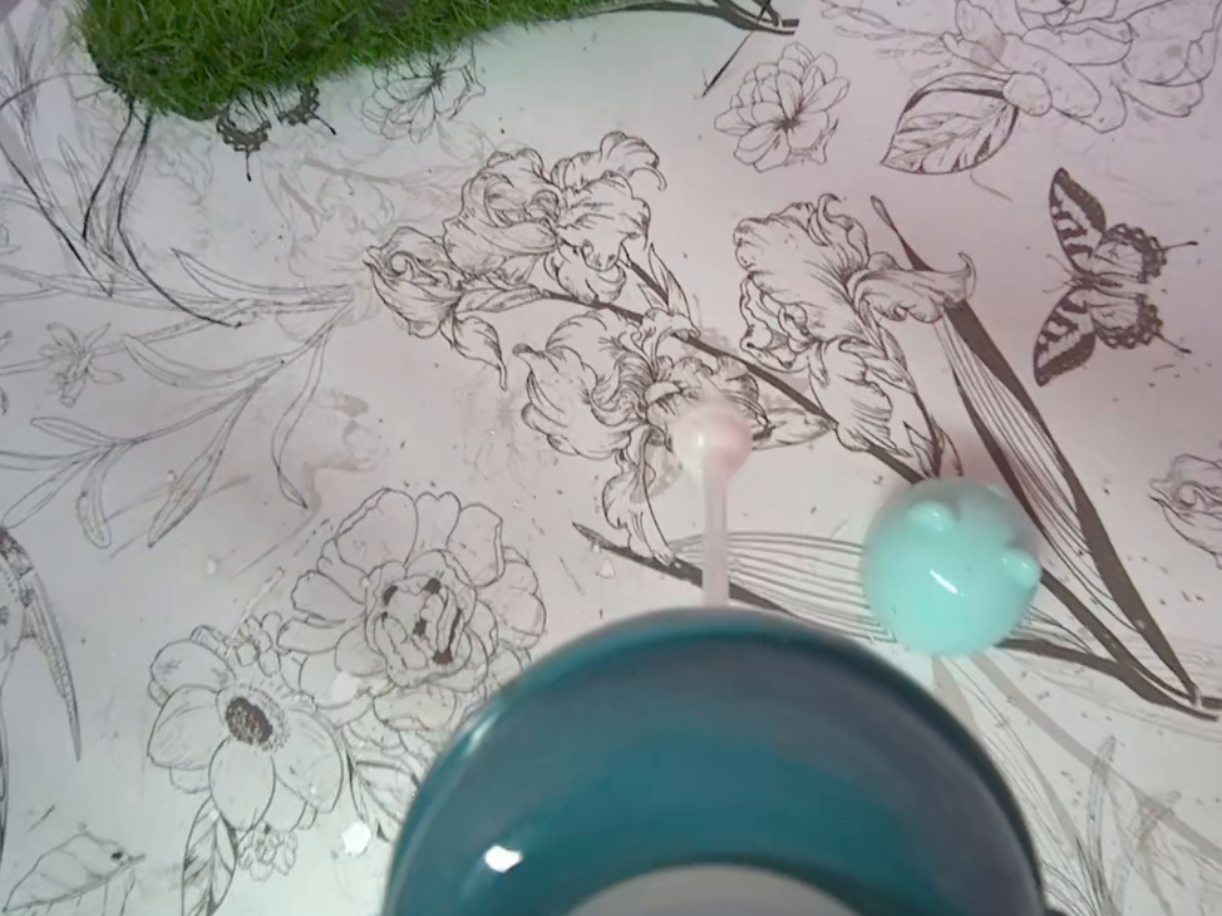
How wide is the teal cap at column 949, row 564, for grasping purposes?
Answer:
2.7 inches
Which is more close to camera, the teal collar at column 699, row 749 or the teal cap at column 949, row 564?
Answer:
the teal collar
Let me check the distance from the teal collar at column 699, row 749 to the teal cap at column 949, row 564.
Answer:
9.9 inches
